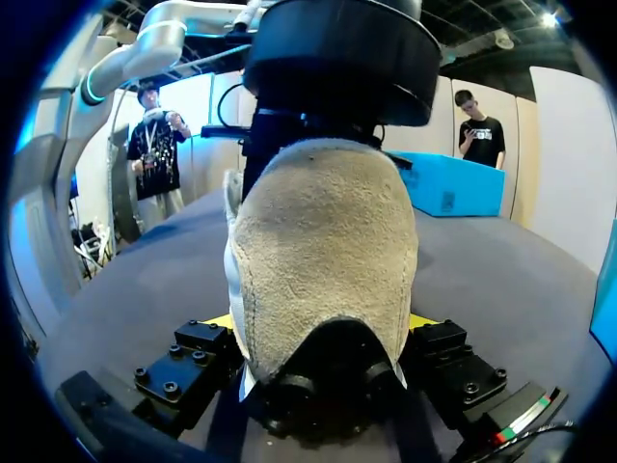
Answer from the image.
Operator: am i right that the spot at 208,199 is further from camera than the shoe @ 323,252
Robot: yes
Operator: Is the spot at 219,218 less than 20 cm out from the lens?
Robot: no
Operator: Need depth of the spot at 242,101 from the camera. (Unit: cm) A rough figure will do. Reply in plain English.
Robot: Looking through the camera, the spot at 242,101 is about 152 cm away.
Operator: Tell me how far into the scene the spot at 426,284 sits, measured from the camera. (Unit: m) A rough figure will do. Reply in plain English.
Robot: Relative to the camera, the spot at 426,284 sits at a depth of 0.19 m.
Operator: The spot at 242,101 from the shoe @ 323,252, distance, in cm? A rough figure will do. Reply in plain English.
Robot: The straight-line distance between the spot at 242,101 and the shoe @ 323,252 is 211 cm.
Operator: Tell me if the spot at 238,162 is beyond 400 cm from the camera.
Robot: no
